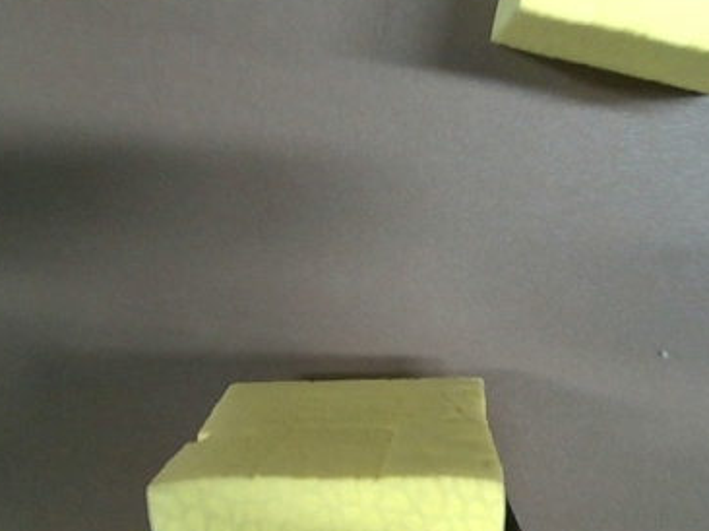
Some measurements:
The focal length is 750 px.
Question: Between the surface at (146, 86) and the surface at (305, 179), what's the distance?
Answer: 4.8 cm

Question: Which would the camera see as farther away: the surface at (434, 415) or the surface at (305, 179)?
Answer: the surface at (305, 179)

Question: Using depth, how far is the surface at (434, 415) from the surface at (686, 198)?
Answer: 8.9 cm

